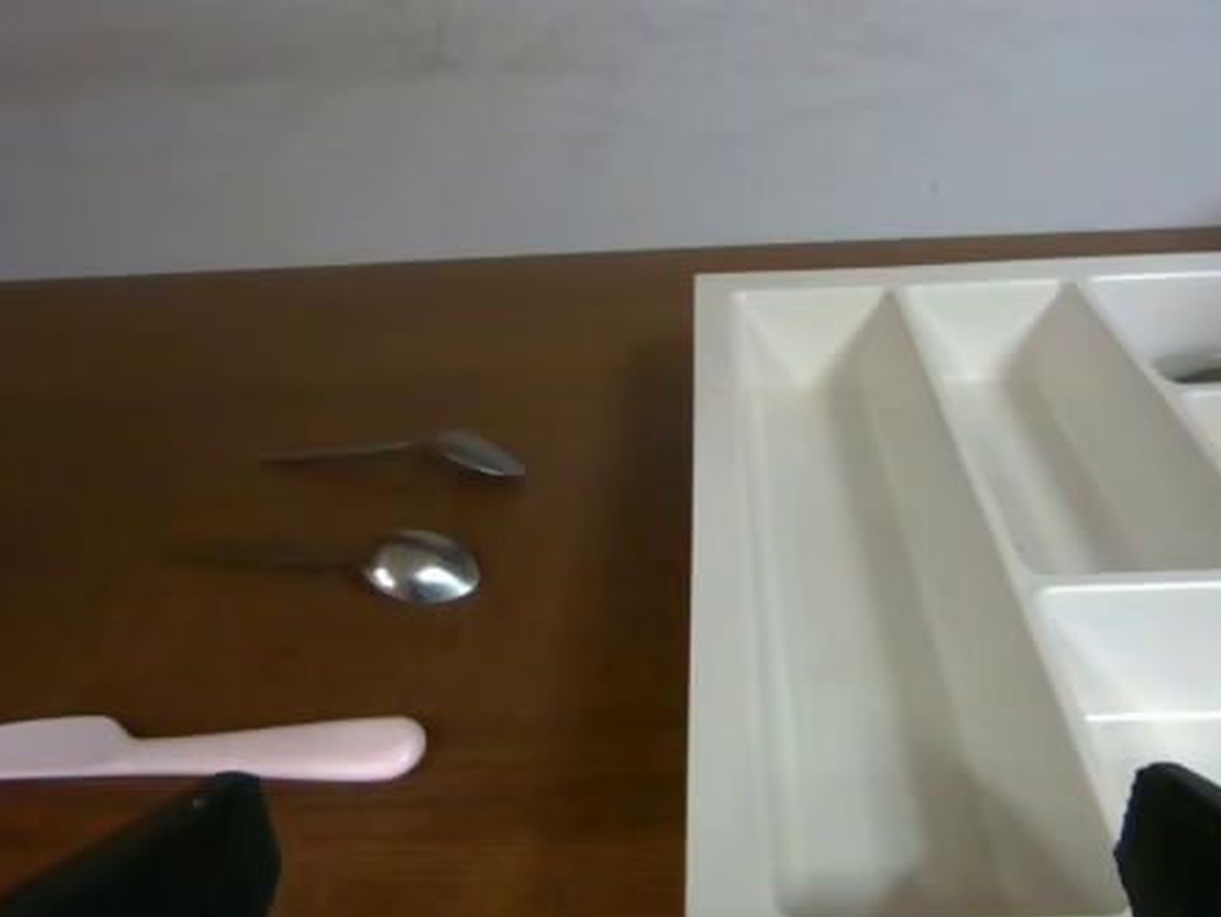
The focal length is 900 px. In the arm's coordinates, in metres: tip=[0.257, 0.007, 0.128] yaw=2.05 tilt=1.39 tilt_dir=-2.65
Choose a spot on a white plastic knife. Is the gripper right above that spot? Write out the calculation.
White plastic knife: at (53, 747)
Where the gripper would land: below the image
Offset right in the image ≈ -0.211 m
Offset up in the image ≈ 0.120 m
Image right, in the arm's axes = (cos(yaw), sin(yaw)) = (cos(2.05), sin(2.05)) = (-0.461, 0.887)
Image up, in the arm's axes = (-sin(yaw), cos(yaw)) = (-0.887, -0.461)
Move = offset right × image right + offset up × image up = -0.211 × (-0.461, 0.887) + 0.120 × (-0.887, -0.461) = (-0.009, -0.242) m
New position = tip + move = (0.257, 0.007) + (-0.009, -0.242) = (0.248, -0.235) m
Length of the move = √((-0.009)² + (-0.242)²) = 0.242 m
Lined up (within 0.02 m)? 0.242 ≥ 0.02, so no
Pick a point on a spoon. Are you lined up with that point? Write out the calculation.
Spoon: at (421, 570)
Where the gripper would land: below the image
Offset right in the image ≈ -0.110 m
Offset up in the image ≈ 0.190 m
Image right, in the arm's axes = (cos(yaw), sin(yaw)) = (cos(2.05), sin(2.05)) = (-0.461, 0.887)
Image up, in the arm's axes = (-sin(yaw), cos(yaw)) = (-0.887, -0.461)
Move = offset right × image right + offset up × image up = -0.110 × (-0.461, 0.887) + 0.190 × (-0.887, -0.461) = (-0.118, -0.185) m
New position = tip + move = (0.257, 0.007) + (-0.118, -0.185) = (0.139, -0.178) m
Length of the move = √((-0.118)² + (-0.185)²) = 0.219 m
Lined up (within 0.02 m)? 0.219 ≥ 0.02, so no
